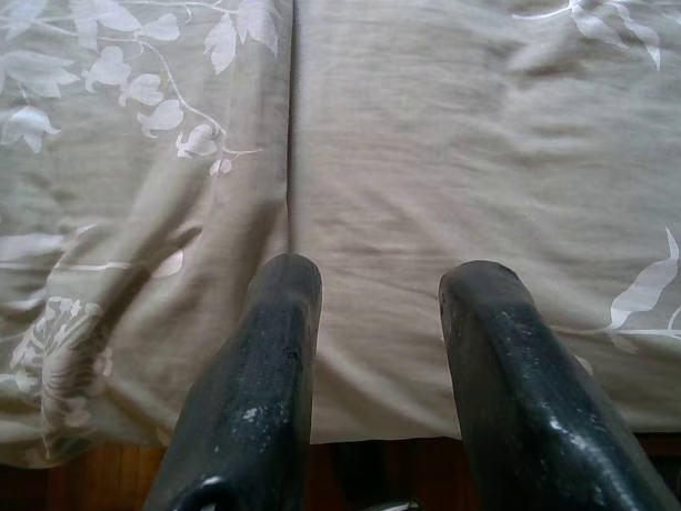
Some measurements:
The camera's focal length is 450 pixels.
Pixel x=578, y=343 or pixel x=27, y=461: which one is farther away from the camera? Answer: Pixel x=27, y=461.
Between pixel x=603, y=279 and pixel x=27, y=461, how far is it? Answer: That's roughly 38.6 cm.
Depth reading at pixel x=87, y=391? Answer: Estimated at 25.1 cm.
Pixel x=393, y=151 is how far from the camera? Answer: Around 27.2 cm.
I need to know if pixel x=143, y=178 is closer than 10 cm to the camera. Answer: No
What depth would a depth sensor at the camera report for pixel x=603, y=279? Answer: Roughly 26.0 cm.
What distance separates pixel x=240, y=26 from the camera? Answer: Close to 27.5 cm.
